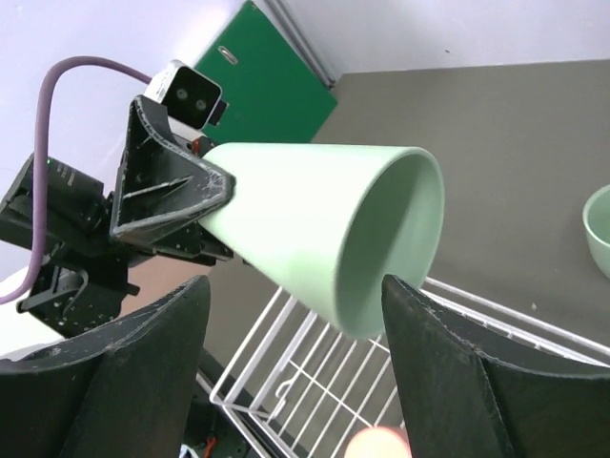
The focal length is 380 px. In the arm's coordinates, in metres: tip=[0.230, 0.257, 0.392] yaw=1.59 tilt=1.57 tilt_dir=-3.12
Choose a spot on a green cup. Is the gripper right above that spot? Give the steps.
Green cup: pixel (596, 214)
Spot straight below the gripper: (297, 284)
Gap right in the image ≈ 0.177 m
Gap up in the image ≈ 0.172 m
Image right, in the arm's axes = (cos(yaw), sin(yaw)) = (cos(1.59), sin(1.59)) = (-0.019, 1.000)
Image up, in the arm's axes = (-sin(yaw), cos(yaw)) = (-1.000, -0.019)
Move = gap right * image right + gap up * image up = 0.177 * (-0.019, 1.000) + 0.172 * (-1.000, -0.019) = (-0.175, 0.174) m
Target = tip + move = (0.230, 0.257) + (-0.175, 0.174) = (0.055, 0.431) m
Distance to move = sqrt((-0.175)^2 + 0.174^2) = 0.247 m
Lined up (within 0.02 m)? 0.247 >= 0.02, so no
